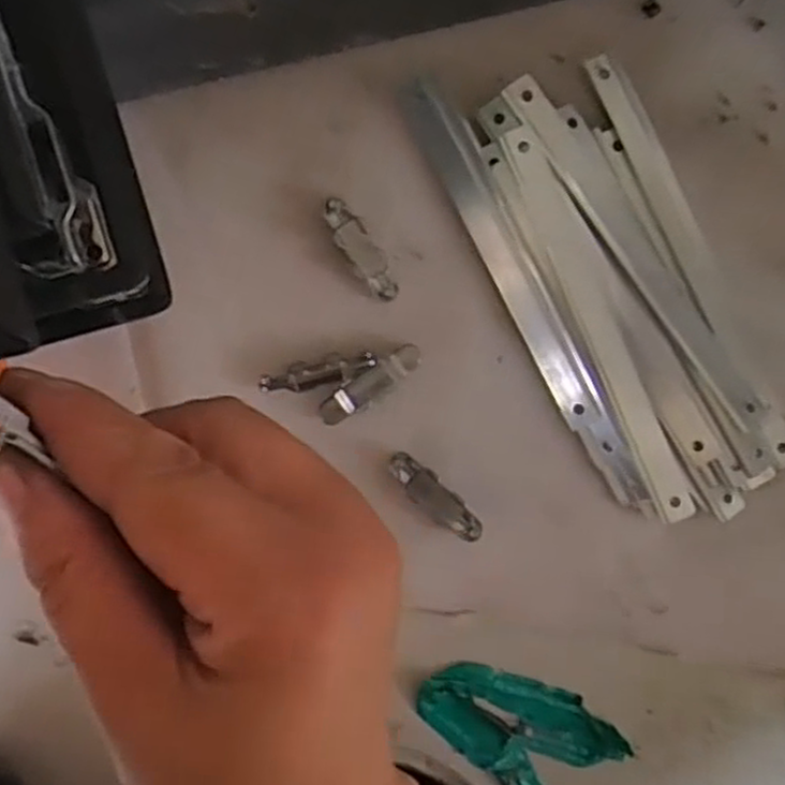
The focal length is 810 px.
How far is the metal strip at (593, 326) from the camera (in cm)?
42.7
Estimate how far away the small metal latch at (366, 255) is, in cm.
42.4
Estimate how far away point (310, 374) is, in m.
0.412
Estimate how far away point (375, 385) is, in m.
0.419
